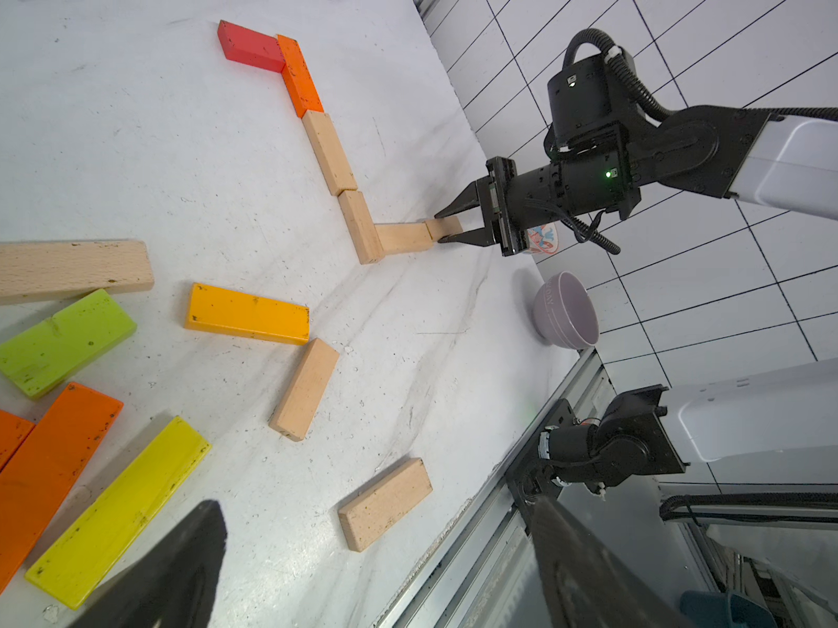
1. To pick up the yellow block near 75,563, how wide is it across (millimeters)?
About 28 millimeters
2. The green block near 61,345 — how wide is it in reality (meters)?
About 0.031 meters
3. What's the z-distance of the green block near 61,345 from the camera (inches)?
About 7.7 inches
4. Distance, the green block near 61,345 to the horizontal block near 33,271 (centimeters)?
About 4.3 centimeters
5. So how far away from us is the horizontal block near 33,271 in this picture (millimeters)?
About 197 millimeters
